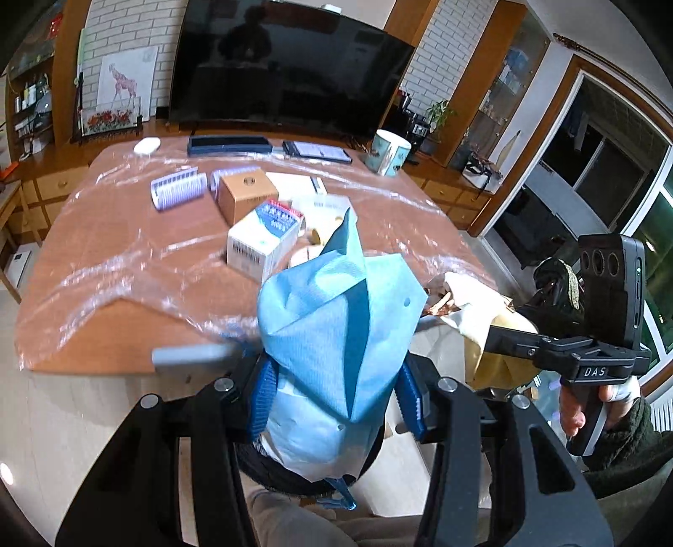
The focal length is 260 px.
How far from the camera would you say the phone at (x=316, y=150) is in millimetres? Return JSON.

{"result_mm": 490}

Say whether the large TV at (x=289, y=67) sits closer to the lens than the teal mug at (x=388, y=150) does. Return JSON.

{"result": false}

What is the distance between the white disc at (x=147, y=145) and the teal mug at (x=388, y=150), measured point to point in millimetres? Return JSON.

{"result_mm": 472}

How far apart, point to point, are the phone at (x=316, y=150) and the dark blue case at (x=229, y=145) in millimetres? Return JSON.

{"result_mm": 181}

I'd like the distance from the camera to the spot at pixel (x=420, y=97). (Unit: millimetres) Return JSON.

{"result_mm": 1674}

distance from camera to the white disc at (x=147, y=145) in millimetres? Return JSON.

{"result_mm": 332}

